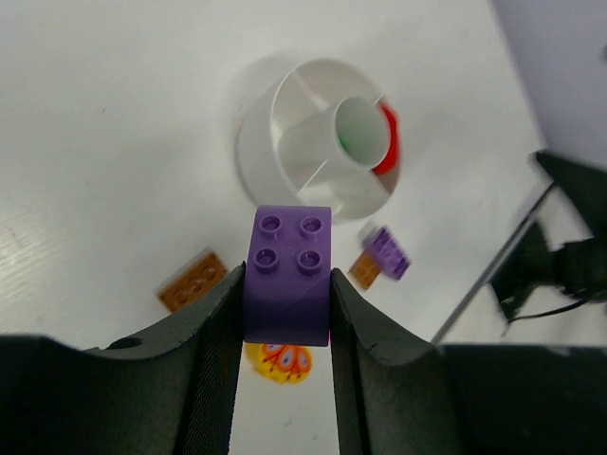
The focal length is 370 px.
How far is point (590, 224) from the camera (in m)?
0.268
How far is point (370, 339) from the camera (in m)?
0.079
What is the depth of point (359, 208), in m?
0.371
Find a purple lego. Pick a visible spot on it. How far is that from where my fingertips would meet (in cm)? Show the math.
Where the fingertips would meet: pixel (287, 274), depth ≈ 14.9 cm
Purple lego: pixel (287, 274), depth ≈ 13.4 cm
Ahead = object depth − fingertip depth = 13.4 − 14.9 = -1.5 cm
Right of the fingertips ≈ 0.1 cm
Down from the fingertips ≈ -0.2 cm
Total distance = √(ahead² + right² + down²) = √((-1.5)² + 0.1² + (-0.2)²) = 1.5 cm
